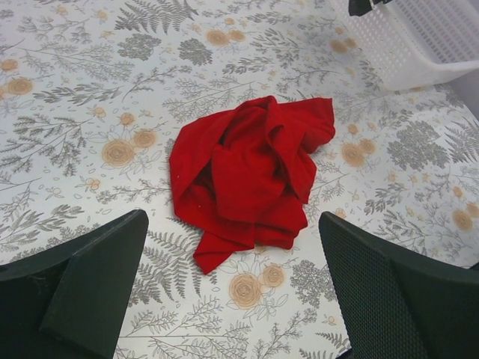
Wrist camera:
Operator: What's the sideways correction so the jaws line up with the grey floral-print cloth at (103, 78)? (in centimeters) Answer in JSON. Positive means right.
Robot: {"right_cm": -19.1}
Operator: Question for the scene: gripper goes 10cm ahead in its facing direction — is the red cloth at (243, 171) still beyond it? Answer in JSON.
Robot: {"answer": true}
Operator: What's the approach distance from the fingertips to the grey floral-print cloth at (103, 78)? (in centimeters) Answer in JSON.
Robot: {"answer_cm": 30.6}
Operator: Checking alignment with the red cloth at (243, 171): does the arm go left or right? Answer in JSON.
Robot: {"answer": "right"}
